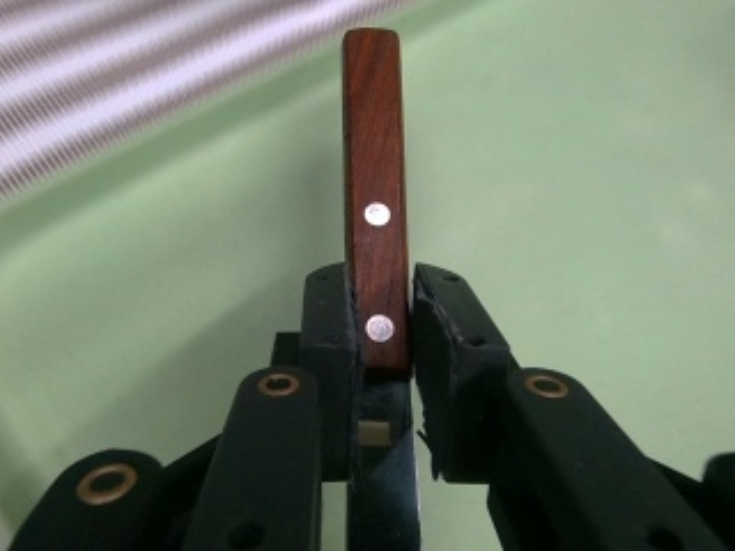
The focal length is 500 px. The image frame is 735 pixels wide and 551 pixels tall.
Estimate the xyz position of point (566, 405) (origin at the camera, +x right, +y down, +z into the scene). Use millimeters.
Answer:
(26, 17, 67)

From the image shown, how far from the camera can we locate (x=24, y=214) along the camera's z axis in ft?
0.412

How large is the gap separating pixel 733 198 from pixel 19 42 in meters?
0.263

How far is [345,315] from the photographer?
0.272 feet

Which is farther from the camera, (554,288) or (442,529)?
(554,288)

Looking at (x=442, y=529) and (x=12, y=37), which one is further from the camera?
(x=12, y=37)

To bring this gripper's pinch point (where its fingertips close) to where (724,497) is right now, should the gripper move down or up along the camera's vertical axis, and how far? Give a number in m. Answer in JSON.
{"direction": "down", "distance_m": 0.016}

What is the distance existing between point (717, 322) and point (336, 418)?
6.00 inches

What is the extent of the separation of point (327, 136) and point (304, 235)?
39mm

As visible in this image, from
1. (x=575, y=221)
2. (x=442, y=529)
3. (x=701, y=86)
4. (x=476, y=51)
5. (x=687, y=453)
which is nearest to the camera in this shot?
(x=442, y=529)

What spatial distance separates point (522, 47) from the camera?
0.683 ft

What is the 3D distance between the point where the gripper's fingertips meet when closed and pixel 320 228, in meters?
0.046

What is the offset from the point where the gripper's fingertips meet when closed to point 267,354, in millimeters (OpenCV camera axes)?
(-29, 13, 17)

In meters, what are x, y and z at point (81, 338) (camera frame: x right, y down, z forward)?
(-0.073, 0.016, 0.122)

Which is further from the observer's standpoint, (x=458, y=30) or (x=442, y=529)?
(x=458, y=30)

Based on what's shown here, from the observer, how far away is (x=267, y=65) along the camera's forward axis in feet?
0.584

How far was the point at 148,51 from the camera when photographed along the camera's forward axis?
0.170 meters

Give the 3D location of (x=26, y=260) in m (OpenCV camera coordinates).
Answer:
(-0.091, -0.004, 0.126)

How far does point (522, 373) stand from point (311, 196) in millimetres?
98

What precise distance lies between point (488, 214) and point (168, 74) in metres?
0.119

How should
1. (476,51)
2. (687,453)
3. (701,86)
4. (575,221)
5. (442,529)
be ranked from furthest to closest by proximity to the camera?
1. (701,86)
2. (476,51)
3. (575,221)
4. (687,453)
5. (442,529)

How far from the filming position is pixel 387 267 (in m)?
0.094

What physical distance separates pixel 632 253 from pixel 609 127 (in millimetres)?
56

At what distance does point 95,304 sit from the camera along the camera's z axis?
0.415 feet

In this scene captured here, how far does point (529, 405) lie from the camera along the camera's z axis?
6.7cm

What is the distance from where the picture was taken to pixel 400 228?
0.097 meters

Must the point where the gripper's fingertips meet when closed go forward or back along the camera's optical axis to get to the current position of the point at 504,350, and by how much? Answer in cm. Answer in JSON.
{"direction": "back", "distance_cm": 3.9}
